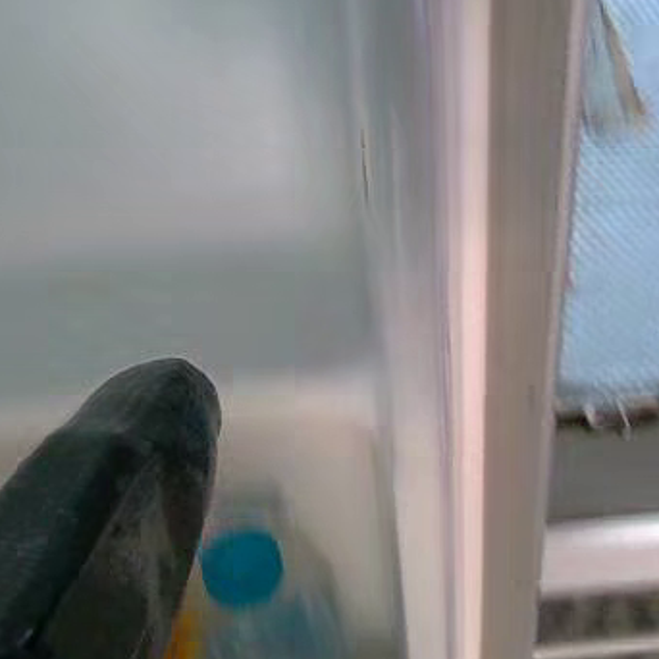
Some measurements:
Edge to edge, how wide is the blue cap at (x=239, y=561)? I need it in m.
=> 0.030 meters.
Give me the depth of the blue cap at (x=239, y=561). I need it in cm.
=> 30.1 centimeters.
